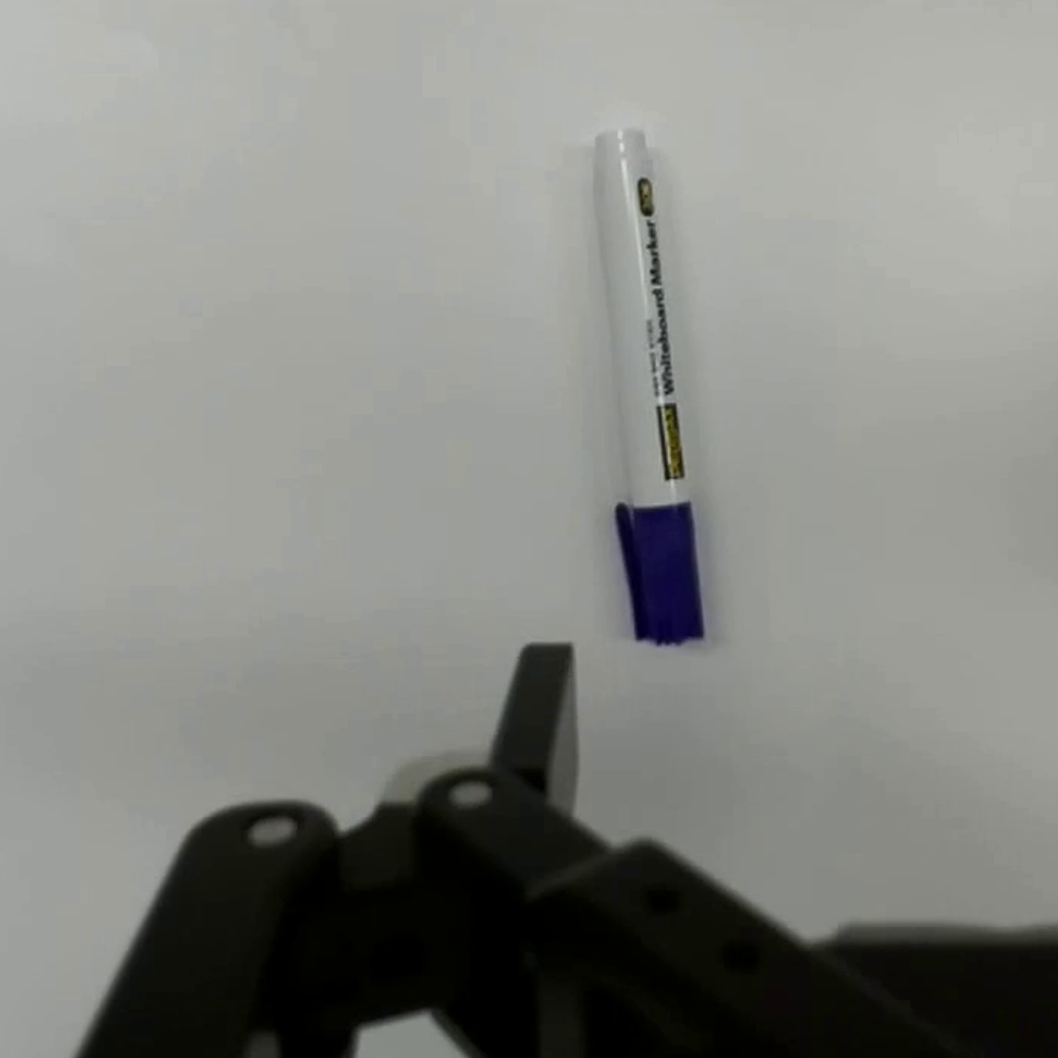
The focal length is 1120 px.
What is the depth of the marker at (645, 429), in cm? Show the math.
Actual size ≈ 13.0 cm
Endpoints: (618, 130), (665, 641)
Apparent size = √((665 - 618)² + (641 - 130)²) = 513 px
Distance = focal length · actual size / apparent size = 1120 · 13.0 / 513 = 28.4 cm
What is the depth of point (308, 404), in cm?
28.8
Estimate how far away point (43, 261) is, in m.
0.280
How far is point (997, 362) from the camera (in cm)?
29.2
